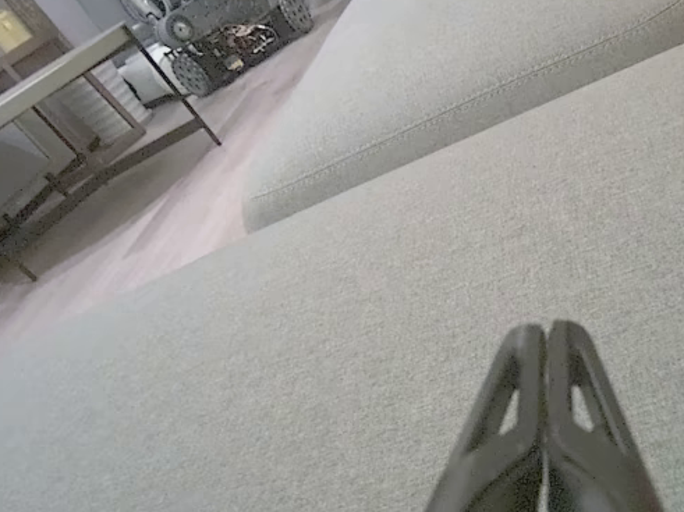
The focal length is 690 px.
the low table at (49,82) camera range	2309 mm
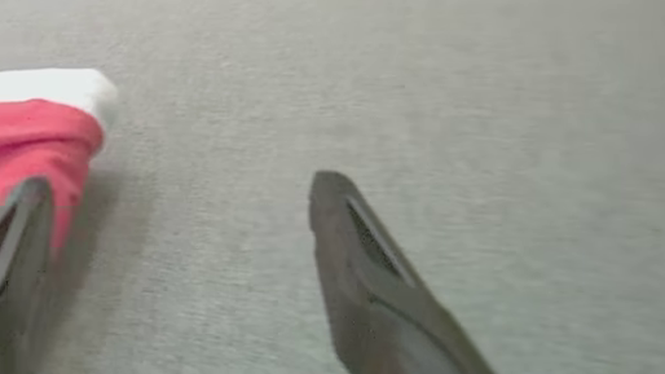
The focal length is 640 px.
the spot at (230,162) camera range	255 mm
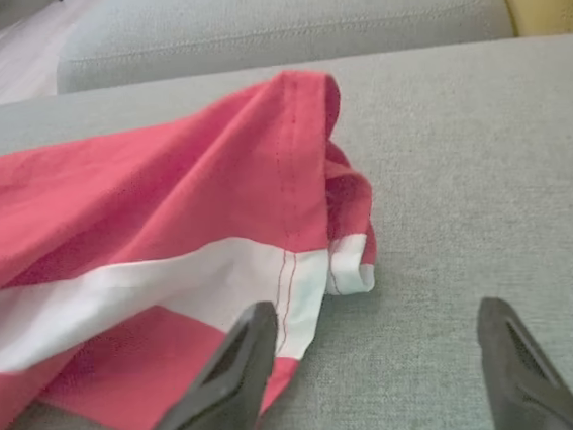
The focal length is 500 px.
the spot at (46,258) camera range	192 mm
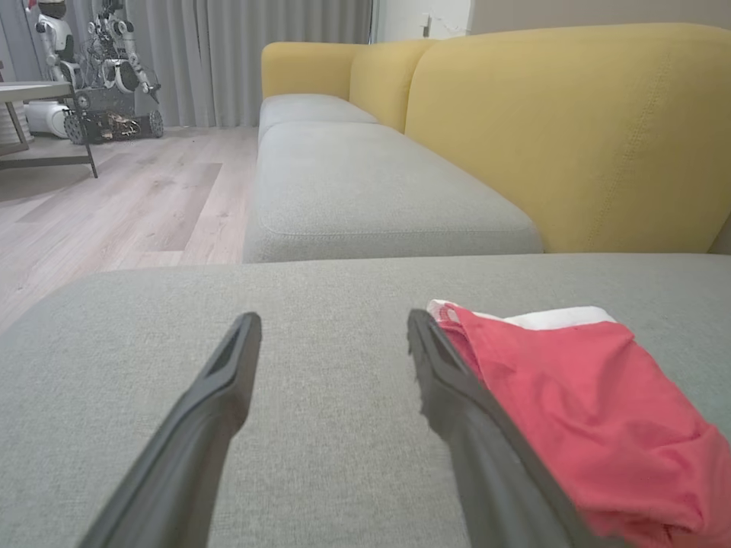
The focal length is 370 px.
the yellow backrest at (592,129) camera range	689 mm
